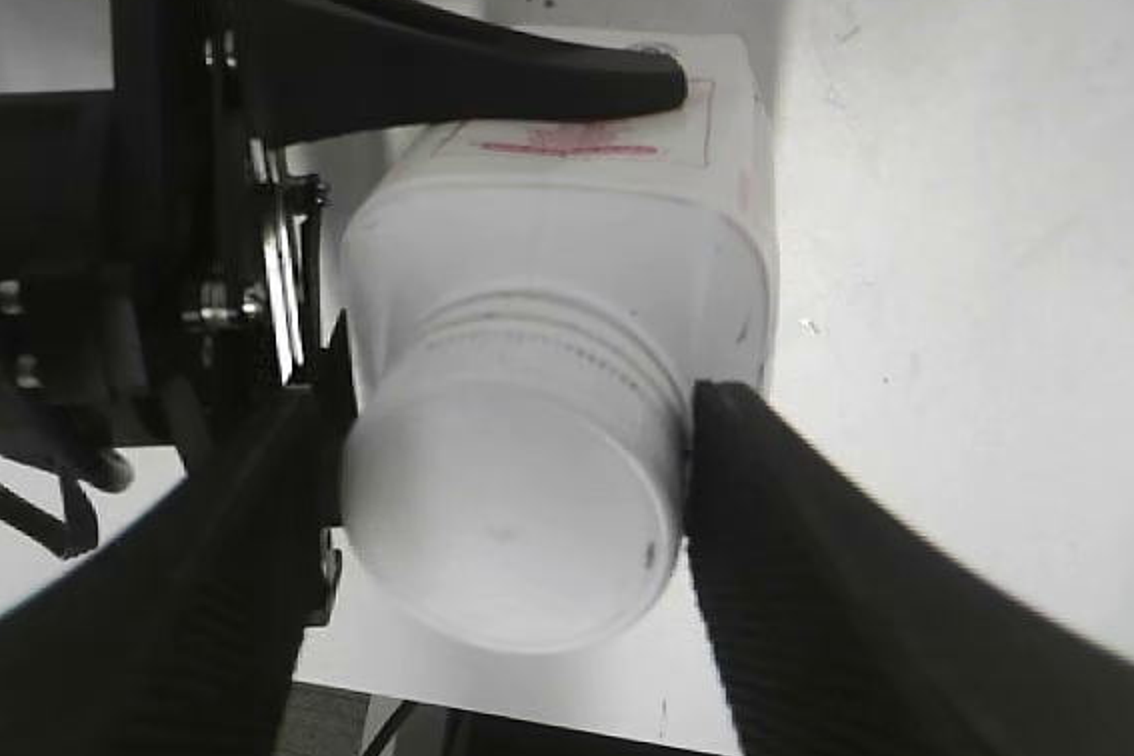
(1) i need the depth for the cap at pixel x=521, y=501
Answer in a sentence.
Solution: From the lens, the cap at pixel x=521, y=501 is about 10.9cm away.
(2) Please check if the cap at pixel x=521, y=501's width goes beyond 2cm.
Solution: Yes.
